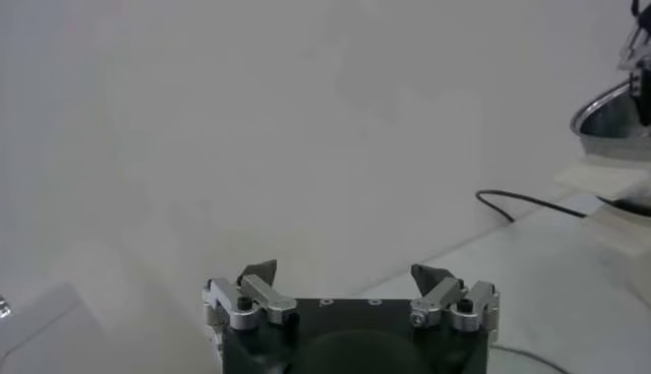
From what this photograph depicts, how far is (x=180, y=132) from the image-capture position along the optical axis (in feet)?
1.907

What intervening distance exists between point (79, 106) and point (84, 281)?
31.6 cm

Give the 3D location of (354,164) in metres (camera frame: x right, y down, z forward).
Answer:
(0.053, -0.053, 0.624)

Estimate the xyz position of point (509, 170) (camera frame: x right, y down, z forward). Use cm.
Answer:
(36.0, -4.4, 65.5)

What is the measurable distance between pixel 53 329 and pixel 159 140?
33.6cm

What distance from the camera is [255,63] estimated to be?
570 mm

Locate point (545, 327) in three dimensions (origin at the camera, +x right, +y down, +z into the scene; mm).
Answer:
(264, 162, 399)

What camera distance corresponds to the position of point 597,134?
391 millimetres

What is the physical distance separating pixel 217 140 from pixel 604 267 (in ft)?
2.006

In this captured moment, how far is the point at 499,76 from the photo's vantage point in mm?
615

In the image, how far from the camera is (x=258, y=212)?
0.626 meters

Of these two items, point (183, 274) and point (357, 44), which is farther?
point (183, 274)

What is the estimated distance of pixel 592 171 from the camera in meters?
0.309

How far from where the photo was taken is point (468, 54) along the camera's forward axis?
23.65 inches

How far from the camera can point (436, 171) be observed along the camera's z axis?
64.2 centimetres

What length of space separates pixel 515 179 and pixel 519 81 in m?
0.185

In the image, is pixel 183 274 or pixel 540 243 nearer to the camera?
pixel 540 243

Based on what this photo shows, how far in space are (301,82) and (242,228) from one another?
285mm

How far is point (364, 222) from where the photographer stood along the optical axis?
0.651m

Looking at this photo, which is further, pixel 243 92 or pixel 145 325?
pixel 145 325

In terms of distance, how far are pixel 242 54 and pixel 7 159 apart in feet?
1.426
